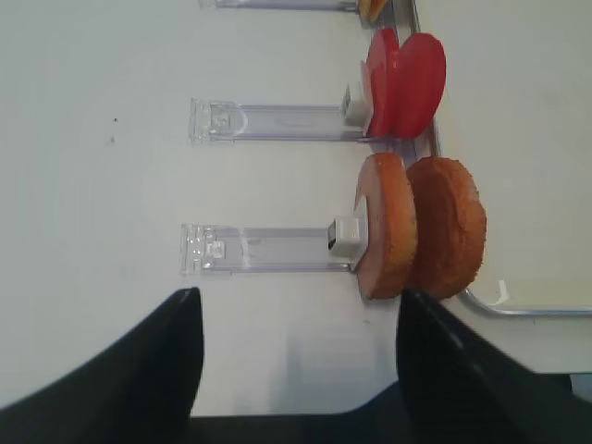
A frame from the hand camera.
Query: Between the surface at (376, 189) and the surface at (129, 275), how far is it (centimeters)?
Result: Around 18.6 centimetres, point to point.
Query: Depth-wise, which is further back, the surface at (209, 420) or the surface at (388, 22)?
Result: That's the surface at (388, 22).
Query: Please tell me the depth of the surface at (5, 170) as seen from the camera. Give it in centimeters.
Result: It's about 35.0 centimetres away.
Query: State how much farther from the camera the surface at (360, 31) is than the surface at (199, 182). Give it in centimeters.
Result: My estimate is 7.6 centimetres.
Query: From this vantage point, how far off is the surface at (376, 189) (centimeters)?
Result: I'd estimate 26.9 centimetres.
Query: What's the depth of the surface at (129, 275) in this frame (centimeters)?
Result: Approximately 32.4 centimetres.
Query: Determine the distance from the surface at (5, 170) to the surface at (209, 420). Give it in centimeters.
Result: Looks like 24.1 centimetres.
